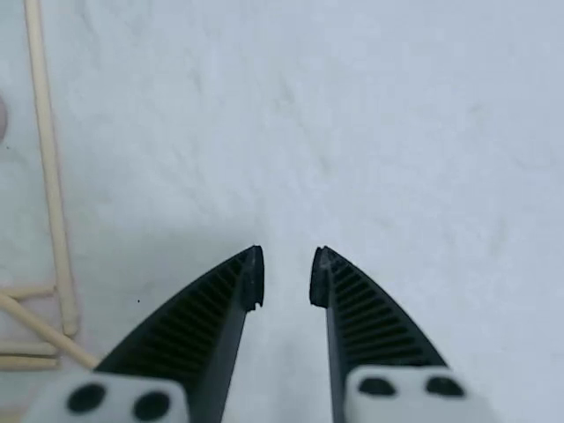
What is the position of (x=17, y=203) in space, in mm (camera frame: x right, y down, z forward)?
(-119, -1, 183)

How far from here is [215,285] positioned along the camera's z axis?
0.113 metres

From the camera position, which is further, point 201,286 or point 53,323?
point 53,323

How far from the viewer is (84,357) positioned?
0.584 ft

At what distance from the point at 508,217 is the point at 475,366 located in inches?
2.46

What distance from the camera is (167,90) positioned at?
0.178 meters

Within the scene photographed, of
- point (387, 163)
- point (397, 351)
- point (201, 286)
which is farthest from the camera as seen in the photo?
point (387, 163)

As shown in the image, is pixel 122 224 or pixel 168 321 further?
pixel 122 224

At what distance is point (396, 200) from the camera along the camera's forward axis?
169 mm

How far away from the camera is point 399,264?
0.552 ft

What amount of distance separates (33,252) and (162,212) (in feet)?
0.204

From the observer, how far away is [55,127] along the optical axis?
182 mm

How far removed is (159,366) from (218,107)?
0.395 ft

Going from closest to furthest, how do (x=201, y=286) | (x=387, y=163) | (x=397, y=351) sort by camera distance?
(x=397, y=351), (x=201, y=286), (x=387, y=163)

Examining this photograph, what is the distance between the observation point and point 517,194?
164 mm

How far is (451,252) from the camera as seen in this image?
16.6cm

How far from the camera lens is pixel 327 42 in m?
0.173

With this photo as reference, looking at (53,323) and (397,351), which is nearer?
(397,351)

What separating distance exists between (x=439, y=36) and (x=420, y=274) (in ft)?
0.328

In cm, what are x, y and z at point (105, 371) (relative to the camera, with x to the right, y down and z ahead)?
(-3.4, 3.3, 8.1)

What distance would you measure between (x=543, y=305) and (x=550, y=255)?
0.068ft

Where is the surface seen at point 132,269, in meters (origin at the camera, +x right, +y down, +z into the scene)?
(-0.064, 0.028, 0.179)

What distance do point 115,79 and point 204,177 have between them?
6.0cm
